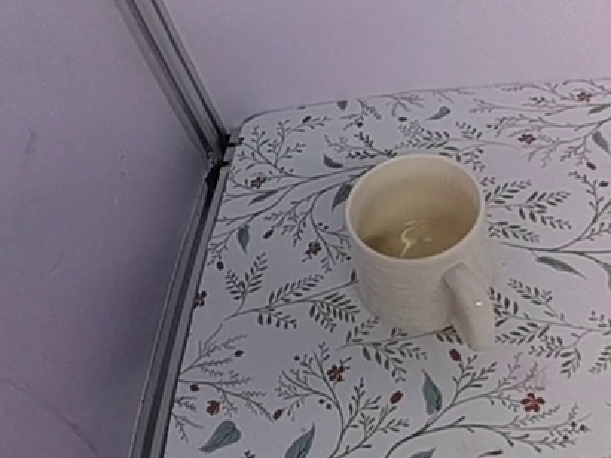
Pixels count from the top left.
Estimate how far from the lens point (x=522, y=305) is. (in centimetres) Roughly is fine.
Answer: Roughly 34 cm from the viewpoint.
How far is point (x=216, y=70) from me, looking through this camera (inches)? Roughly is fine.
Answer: Close to 21 in.
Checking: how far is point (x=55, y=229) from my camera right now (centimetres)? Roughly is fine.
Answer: Roughly 35 cm.
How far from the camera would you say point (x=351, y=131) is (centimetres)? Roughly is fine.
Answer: About 50 cm from the camera.
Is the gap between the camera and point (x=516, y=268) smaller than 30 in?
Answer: yes
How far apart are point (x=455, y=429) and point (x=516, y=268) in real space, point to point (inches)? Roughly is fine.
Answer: I get 5 in.
